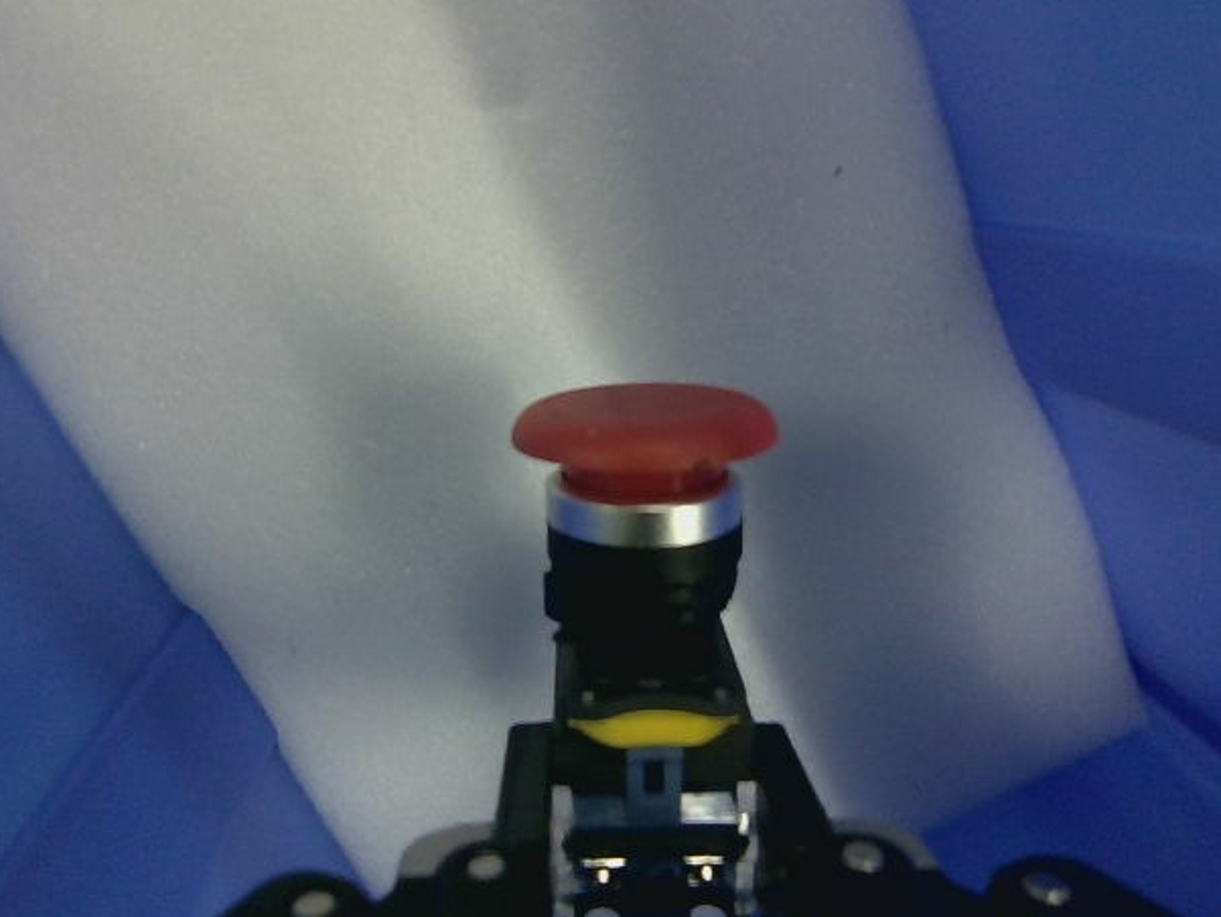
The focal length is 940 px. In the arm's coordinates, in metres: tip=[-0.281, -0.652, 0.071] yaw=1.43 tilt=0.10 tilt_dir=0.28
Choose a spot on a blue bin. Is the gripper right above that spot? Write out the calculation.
Blue bin: pixel (92, 733)
Where the gripper would land: (645, 779)
Error right in the picture ≈ -0.090 m
Error up in the picture ≈ 0.015 m
Picture right, in the arm's axes = (cos(yaw), sin(yaw)) = (cos(1.43), sin(1.43)) = (0.140, 0.990)
Picture up, in the arm's axes = (-sin(yaw), cos(yaw)) = (-0.990, 0.140)
Move = error right * picture right + error up * picture up = -0.090 * (0.140, 0.990) + 0.015 * (-0.990, 0.140) = (-0.027, -0.087) m
New position = tip + move = (-0.281, -0.652) + (-0.027, -0.087) = (-0.308, -0.739) m
Distance to move = sqrt((-0.027)^2 + (-0.087)^2) = 0.091 m
Lined up (within 0.02 m)? 0.091 >= 0.02, so no
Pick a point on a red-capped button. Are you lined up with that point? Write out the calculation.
Red-capped button: pixel (633, 441)
Where the gripper would land: (645, 779)
Error right in the picture ≈ -0.003 m
Error up in the picture ≈ 0.061 m
Picture right, in the arm's axes = (cos(yaw), sin(yaw)) = (cos(1.43), sin(1.43)) = (0.140, 0.990)
Picture up, in the arm's axes = (-sin(yaw), cos(yaw)) = (-0.990, 0.140)
Move = error right * picture right + error up * picture up = -0.003 * (0.140, 0.990) + 0.061 * (-0.990, 0.140) = (-0.061, 0.006) m
New position = tip + move = (-0.281, -0.652) + (-0.061, 0.006) = (-0.342, -0.646) m
Distance to move = sqrt((-0.061)^2 + 0.006^2) = 0.061 m
Lined up (within 0.02 m)? 0.061 >= 0.02, so no
